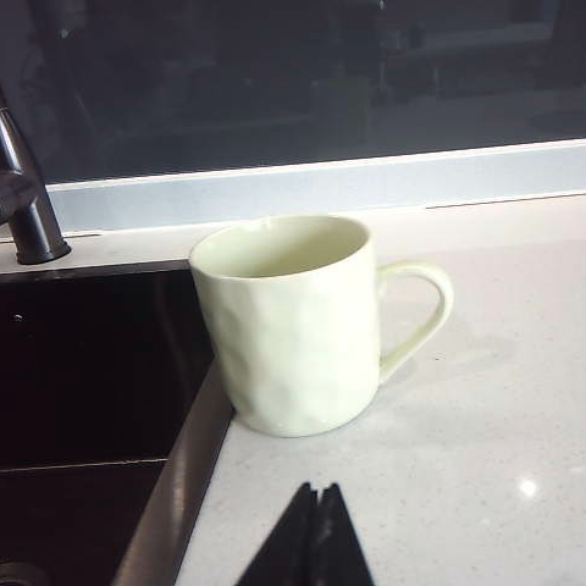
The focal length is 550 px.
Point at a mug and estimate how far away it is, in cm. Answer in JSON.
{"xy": [289, 286], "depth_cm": 25.0}
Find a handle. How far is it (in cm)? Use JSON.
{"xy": [425, 271], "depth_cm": 29.0}
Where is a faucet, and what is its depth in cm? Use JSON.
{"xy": [14, 195], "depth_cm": 49.6}
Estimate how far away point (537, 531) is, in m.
0.220
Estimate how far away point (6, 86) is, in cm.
55.7
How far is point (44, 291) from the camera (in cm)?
47.9
